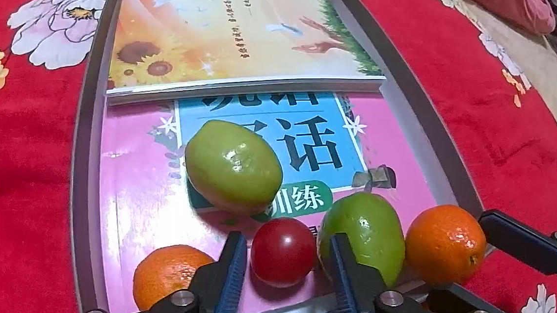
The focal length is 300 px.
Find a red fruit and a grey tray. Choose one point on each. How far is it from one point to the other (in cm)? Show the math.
Red fruit: pixel (282, 252), depth ≈ 12.5 cm
Grey tray: pixel (87, 171), depth ≈ 12.6 cm
Gap in the image plane ≈ 10.3 cm
Depth gap = 12.6 - 12.5 = 0.1 cm
Distance = √(gap in the image plane² + depth gap²) = √(10.3² + 0.1²) = 10.3 cm
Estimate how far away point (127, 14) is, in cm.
19.4
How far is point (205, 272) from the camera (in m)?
0.092
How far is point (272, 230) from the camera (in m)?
0.131
